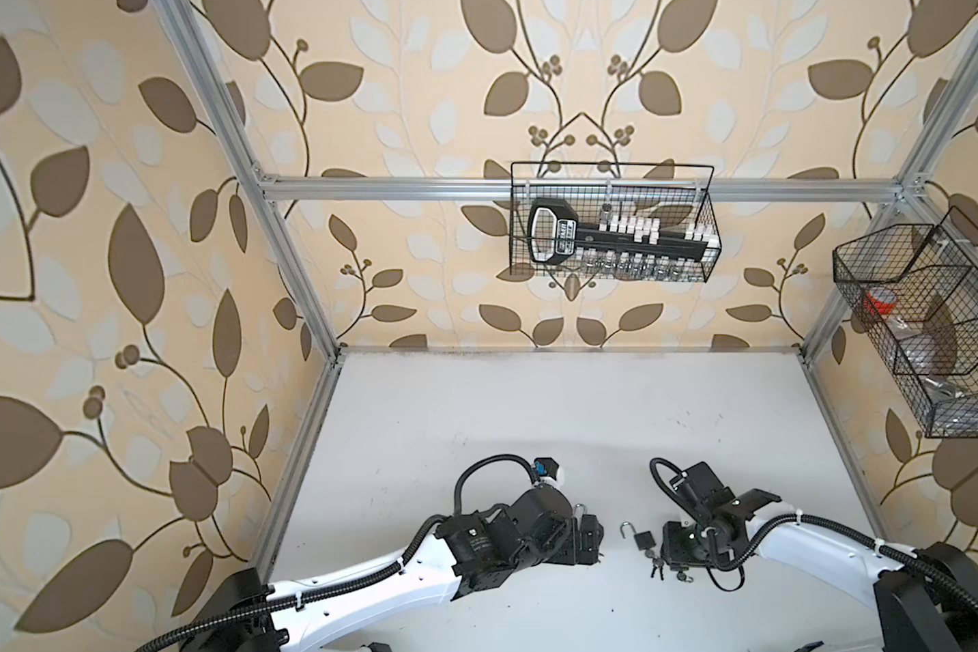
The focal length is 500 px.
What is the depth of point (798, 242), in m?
1.04
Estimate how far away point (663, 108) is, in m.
0.85
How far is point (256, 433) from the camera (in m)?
0.96
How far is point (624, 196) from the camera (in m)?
0.93
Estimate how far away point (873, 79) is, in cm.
81.2
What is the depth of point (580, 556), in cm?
70.1
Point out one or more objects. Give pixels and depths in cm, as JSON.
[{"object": "red item in basket", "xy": [878, 298], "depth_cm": 88.8}, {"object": "black socket holder tool", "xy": [639, 246], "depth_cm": 83.6}, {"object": "aluminium frame horizontal bar", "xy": [273, 189], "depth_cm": 92.9}]
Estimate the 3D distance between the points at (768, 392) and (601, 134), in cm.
66.6
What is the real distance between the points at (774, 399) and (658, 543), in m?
0.47
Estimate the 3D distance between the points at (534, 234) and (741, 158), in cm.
40.3
